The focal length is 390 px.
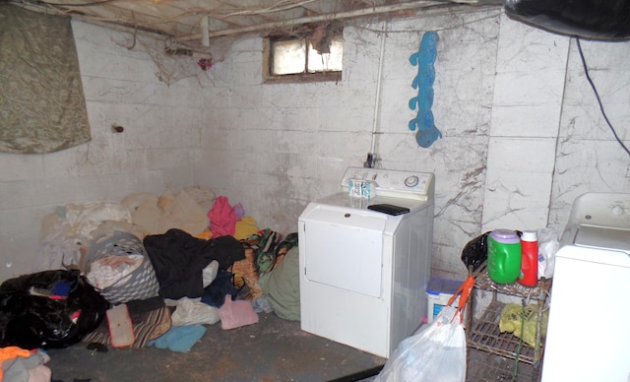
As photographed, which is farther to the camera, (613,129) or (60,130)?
(60,130)

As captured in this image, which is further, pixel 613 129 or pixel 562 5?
pixel 613 129

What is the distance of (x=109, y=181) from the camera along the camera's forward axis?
3.43 meters

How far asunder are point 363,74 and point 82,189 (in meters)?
2.53

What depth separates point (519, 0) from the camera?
57.8 inches

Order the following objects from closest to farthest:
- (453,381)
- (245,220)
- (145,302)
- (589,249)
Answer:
(589,249)
(453,381)
(145,302)
(245,220)

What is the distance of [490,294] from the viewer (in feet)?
8.75

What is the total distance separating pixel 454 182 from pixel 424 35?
3.34 feet

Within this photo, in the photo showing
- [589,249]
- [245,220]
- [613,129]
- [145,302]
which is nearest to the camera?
[589,249]

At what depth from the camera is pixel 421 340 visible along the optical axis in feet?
5.51

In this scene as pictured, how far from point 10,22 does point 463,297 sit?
3.42 metres

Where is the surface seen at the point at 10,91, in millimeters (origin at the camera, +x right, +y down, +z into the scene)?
(-2198, -721, 2783)

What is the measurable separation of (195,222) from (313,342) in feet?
5.59

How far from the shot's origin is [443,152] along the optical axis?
8.84 ft

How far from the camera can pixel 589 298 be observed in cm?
135

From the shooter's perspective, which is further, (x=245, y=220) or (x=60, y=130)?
(x=245, y=220)

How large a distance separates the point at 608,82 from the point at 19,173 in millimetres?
3981

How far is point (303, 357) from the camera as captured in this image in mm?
2381

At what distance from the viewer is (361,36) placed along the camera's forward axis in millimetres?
2910

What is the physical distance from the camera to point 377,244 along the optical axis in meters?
2.19

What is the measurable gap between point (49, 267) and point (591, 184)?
3.80 metres

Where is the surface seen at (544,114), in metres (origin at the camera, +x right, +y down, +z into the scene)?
(1.38, -0.46, 2.31)

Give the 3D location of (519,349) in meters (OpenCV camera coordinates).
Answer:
(0.94, 0.73, 1.77)
